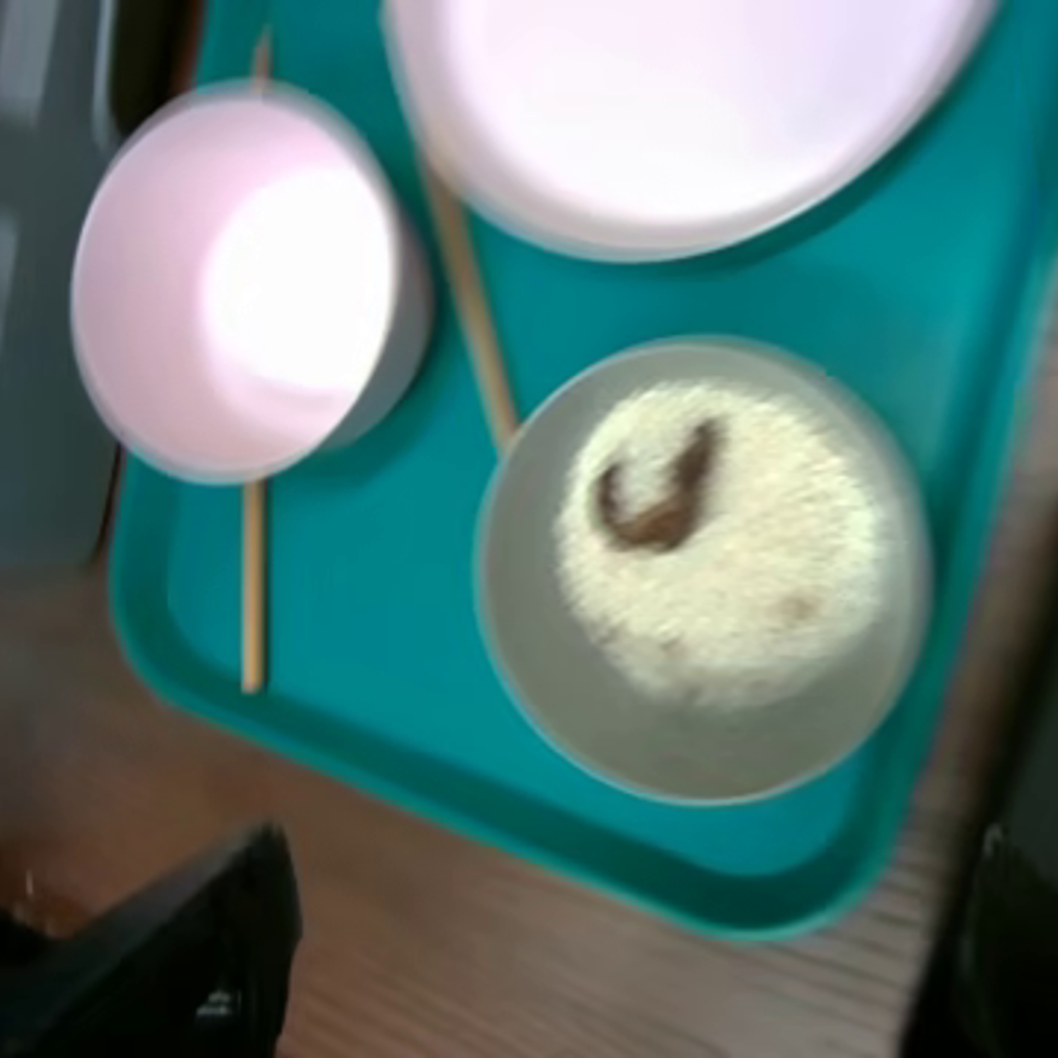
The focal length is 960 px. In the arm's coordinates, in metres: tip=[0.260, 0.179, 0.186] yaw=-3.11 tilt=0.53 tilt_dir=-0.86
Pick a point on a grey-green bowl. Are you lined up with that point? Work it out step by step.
Grey-green bowl: pixel (686, 753)
Going straight down, the gripper lands at: (854, 640)
Gap right in the picture ≈ -0.044 m
Gap up in the picture ≈ -0.033 m
Picture right, in the arm's axes = (cos(yaw), sin(yaw)) = (cos(-3.11), sin(-3.11)) = (-1.000, -0.032)
Picture up, in the arm's axes = (-sin(yaw), cos(yaw)) = (0.032, -1.000)
Move = gap right * picture right + gap up * picture up = -0.044 * (-1.000, -0.032) + (-0.033) * (0.032, -1.000) = (0.043, 0.034) m
Goal = tip + move = (0.260, 0.179) + (0.043, 0.034) = (0.303, 0.213) m
Distance to move = sqrt(0.043^2 + 0.034^2) = 0.055 m
Lined up (within 0.02 m)? 0.055 >= 0.02, so no
